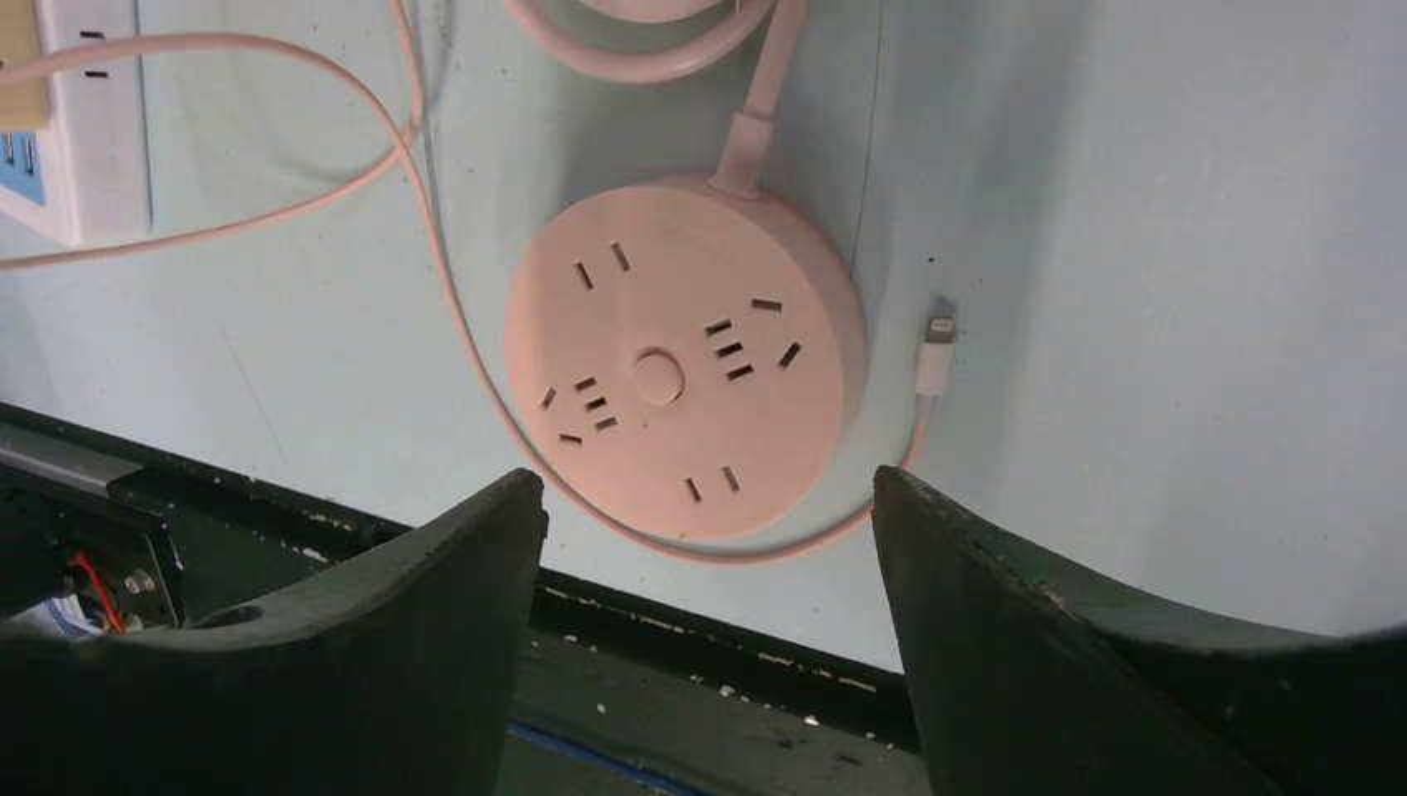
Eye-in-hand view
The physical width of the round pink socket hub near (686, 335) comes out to 9.8 cm.
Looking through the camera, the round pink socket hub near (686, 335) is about 18.4 cm away.
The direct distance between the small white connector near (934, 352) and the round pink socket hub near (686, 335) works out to 6.5 cm.
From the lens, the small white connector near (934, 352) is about 18.6 cm away.
